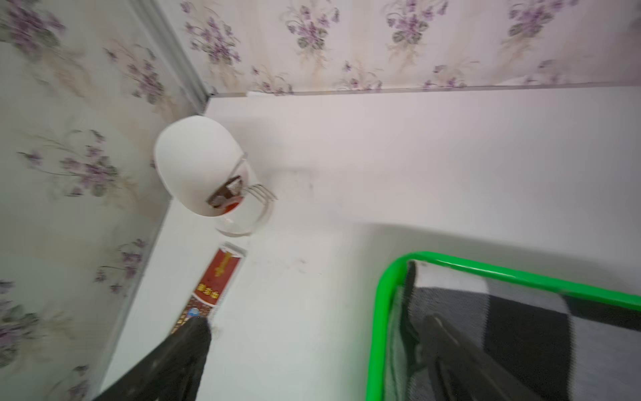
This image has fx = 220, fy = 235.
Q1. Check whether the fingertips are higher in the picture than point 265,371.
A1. yes

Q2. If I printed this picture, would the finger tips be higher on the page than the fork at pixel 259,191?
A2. no

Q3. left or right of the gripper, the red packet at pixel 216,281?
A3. left

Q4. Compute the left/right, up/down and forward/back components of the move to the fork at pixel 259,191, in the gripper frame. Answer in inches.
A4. 3.8 to the left, 2.8 down, 10.8 forward

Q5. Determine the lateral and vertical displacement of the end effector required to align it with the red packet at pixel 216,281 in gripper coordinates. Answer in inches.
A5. 6.9 to the left, 8.1 down

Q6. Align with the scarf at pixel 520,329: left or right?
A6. right

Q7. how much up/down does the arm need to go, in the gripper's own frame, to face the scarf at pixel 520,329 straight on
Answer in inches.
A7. 4.9 down

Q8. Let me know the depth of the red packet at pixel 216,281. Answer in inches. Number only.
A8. 15.1

